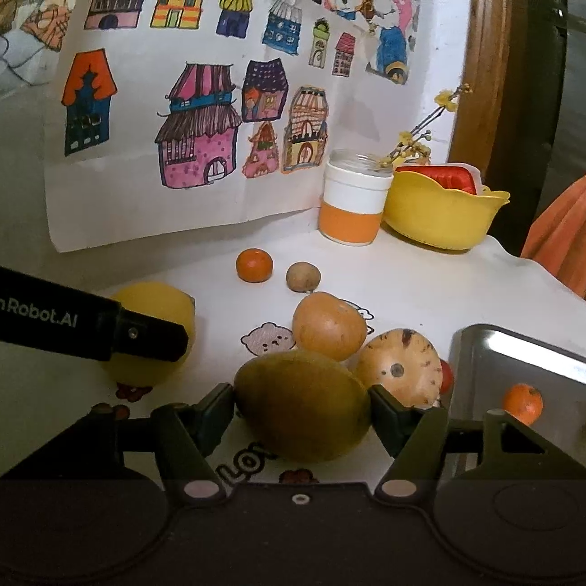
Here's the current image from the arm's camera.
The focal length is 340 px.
the depth move for the metal tray located at (491, 359) to reach the yellow fruit located at (300, 401), relative to the camera, is closer
Moving the metal tray located at (491, 359) over to the yellow fruit located at (300, 401) requires a horizontal shift in the frame to the left.
